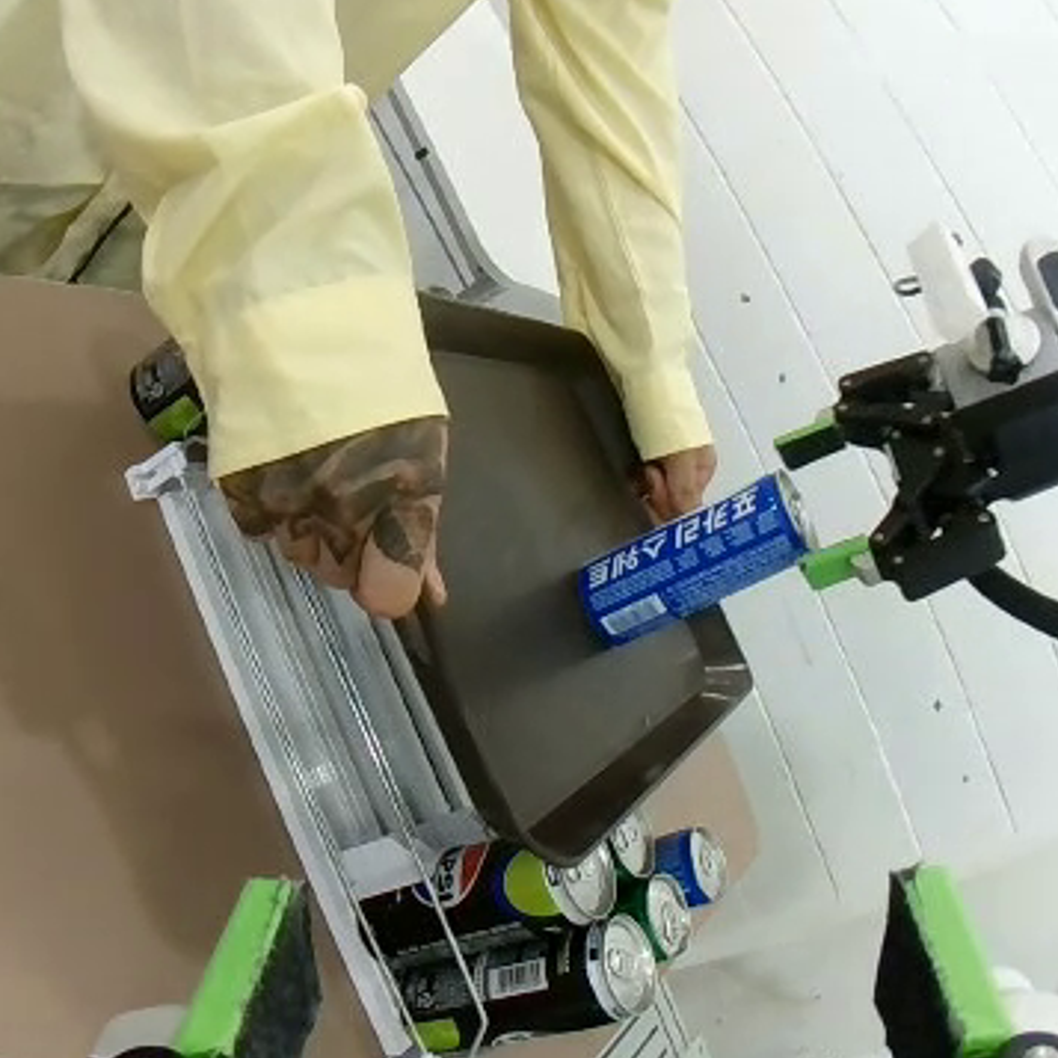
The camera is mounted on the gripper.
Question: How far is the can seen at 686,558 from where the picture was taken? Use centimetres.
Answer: approximately 57.5 cm

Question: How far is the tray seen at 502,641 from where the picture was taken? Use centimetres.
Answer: approximately 52.9 cm

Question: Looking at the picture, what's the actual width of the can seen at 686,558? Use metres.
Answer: approximately 0.051 m

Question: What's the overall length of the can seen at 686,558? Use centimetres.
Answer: approximately 13.6 cm

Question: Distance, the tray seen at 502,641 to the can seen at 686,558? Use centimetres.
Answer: approximately 12.1 cm

